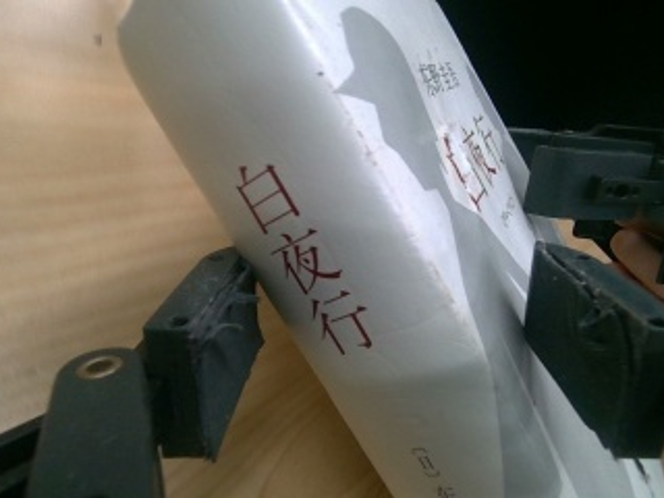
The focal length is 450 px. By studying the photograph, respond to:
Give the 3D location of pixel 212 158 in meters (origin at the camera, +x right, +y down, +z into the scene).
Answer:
(-0.021, -0.016, 0.082)

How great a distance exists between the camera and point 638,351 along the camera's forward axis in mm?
63

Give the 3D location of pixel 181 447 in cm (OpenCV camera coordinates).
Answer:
(-2.4, 3.2, 7.3)

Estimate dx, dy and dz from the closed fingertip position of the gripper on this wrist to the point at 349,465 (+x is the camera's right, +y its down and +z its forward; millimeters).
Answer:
(-7, 66, 39)

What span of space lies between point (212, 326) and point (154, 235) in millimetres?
109

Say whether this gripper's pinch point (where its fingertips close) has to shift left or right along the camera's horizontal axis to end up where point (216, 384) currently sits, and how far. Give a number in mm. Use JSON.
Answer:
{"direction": "left", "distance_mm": 32}

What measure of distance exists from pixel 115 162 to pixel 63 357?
0.279 feet

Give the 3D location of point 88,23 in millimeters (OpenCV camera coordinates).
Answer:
(-123, -113, 229)

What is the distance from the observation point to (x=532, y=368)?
0.311 ft

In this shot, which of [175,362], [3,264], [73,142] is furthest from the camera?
[73,142]

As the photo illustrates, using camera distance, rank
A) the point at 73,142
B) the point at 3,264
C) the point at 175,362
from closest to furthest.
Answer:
the point at 175,362 < the point at 3,264 < the point at 73,142

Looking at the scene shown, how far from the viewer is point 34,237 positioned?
14.3 centimetres

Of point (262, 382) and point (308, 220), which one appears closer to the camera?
point (308, 220)

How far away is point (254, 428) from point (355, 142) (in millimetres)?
105

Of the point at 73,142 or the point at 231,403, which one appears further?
the point at 73,142

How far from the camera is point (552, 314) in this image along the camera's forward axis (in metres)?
0.088

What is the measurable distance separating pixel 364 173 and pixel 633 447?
0.060m

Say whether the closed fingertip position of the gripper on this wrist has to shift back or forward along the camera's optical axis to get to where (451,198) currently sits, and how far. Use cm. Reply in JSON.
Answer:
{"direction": "back", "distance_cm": 2.0}

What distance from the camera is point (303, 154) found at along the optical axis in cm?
7.6

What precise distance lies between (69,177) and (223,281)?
11.7cm

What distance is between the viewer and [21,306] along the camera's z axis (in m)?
0.128

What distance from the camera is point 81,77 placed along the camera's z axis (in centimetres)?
20.1

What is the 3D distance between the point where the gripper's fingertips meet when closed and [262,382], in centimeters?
6.7

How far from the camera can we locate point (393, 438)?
0.293 feet

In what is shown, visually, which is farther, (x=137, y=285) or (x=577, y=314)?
(x=137, y=285)

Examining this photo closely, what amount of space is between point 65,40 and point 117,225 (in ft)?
0.363

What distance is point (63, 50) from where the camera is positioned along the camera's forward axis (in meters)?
0.205
